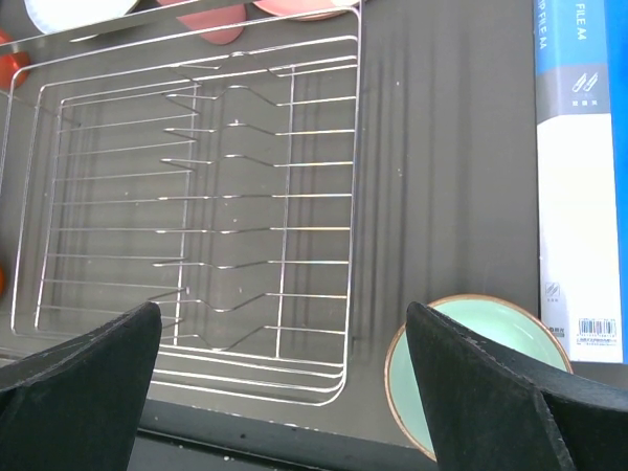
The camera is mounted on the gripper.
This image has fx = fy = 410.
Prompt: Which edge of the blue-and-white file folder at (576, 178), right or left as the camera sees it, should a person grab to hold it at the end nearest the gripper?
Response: left

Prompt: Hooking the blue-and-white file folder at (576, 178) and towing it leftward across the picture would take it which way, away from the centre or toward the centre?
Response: toward the centre

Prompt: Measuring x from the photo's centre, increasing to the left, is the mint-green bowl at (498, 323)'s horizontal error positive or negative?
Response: negative

